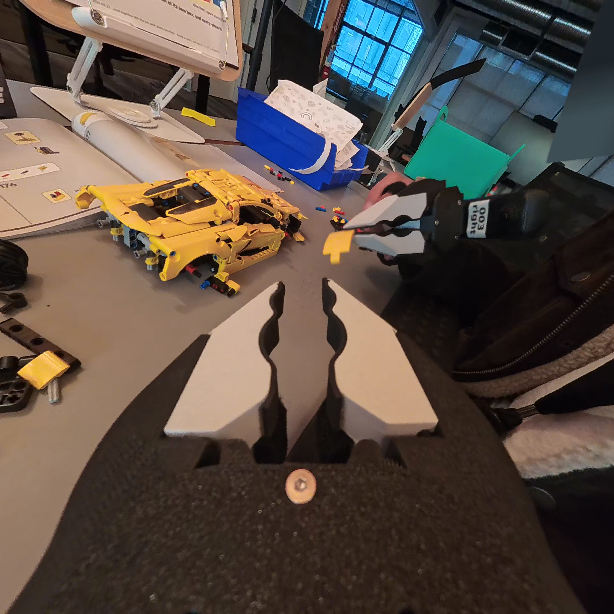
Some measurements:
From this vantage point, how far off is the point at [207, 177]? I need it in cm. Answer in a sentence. From the lens, the point at [207, 177] is about 27.8 cm away.
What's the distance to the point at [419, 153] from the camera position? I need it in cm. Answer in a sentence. The point at [419, 153] lies at roughly 130.9 cm from the camera.
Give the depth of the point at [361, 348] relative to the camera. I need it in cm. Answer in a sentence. Seen from the camera, the point at [361, 348] lies at a depth of 8.8 cm.
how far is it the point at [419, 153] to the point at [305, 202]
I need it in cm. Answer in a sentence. A straight line from the point at [419, 153] to the point at [305, 202] would be 112.5 cm long.
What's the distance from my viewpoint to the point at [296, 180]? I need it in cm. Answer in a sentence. Relative to the camera, the point at [296, 180] sits at a depth of 60.3 cm.
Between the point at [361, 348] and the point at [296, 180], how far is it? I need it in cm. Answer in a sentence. Measured point to point, the point at [296, 180] and the point at [361, 348] are 60.3 cm apart.
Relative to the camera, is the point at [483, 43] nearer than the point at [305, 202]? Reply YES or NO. NO
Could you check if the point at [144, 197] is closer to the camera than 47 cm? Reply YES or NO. YES
